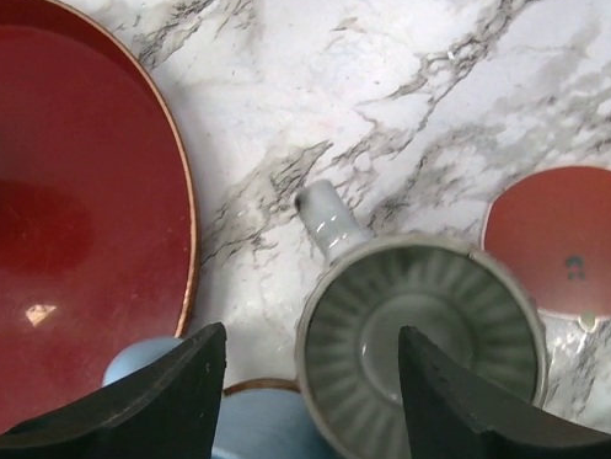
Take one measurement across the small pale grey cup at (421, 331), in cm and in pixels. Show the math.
Real span: about 8.3 cm
Edge pixels: (298, 331), (542, 331)
Span in the image = 542 - 298 = 244 px
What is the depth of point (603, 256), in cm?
23.9
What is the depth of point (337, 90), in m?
0.265
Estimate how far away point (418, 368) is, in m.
0.113
